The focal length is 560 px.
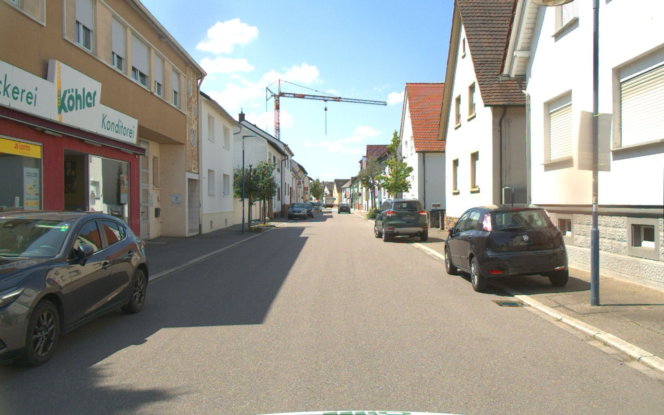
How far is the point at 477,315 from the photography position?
7691 mm

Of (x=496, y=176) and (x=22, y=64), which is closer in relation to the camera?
(x=22, y=64)

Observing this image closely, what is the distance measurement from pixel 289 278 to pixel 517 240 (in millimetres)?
4560

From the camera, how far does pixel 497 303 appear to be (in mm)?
8927

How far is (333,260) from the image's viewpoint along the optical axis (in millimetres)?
14926

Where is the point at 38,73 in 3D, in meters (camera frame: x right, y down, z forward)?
(-6.49, -2.70, 12.14)

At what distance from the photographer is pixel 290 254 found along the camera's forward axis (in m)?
17.2

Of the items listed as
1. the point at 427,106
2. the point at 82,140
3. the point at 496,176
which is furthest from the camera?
the point at 427,106

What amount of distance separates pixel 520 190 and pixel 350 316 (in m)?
13.3

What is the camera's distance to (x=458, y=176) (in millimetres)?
26098

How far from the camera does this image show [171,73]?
2253 centimetres

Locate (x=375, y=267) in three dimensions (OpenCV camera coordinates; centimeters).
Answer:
(92, 146, 1346)

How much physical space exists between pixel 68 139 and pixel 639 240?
12572 mm

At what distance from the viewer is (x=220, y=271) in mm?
13010

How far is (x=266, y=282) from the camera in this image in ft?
36.5

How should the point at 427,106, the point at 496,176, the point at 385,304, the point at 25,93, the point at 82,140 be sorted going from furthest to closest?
the point at 427,106 → the point at 496,176 → the point at 82,140 → the point at 25,93 → the point at 385,304

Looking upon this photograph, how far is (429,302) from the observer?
8.81 m

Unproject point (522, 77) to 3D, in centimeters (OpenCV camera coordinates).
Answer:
(529, -344, 1593)

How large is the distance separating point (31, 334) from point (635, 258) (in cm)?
956

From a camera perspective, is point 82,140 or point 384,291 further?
point 82,140

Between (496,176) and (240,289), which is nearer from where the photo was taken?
(240,289)

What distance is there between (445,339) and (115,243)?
4506 millimetres

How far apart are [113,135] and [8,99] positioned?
17.5 feet
